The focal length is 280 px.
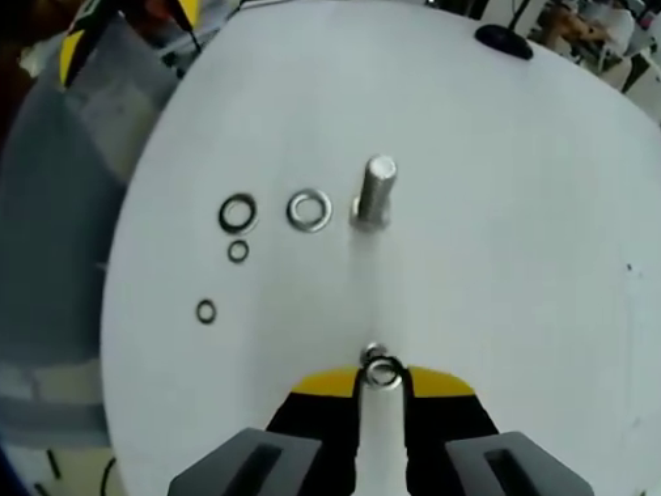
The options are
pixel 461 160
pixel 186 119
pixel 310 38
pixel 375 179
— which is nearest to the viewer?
pixel 375 179

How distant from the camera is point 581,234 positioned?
0.664 feet

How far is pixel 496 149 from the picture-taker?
23.2cm

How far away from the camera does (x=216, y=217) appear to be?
0.705 feet

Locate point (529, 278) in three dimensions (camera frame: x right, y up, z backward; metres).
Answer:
(0.168, -0.027, -0.192)

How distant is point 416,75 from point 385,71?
0.122 ft

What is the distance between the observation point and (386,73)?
10.43 inches

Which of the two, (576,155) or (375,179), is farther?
(576,155)

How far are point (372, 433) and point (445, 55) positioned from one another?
0.425m

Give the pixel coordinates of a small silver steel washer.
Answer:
[381,373]

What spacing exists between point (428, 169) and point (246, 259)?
0.168 metres

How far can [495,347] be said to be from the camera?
177 mm

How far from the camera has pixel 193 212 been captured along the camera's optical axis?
217mm

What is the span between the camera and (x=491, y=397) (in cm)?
16.5

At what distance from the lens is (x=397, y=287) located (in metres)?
0.195

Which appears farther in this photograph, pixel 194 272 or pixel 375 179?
pixel 194 272

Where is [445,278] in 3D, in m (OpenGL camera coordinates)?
(0.086, -0.023, -0.195)

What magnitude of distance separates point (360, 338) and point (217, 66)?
0.354 m
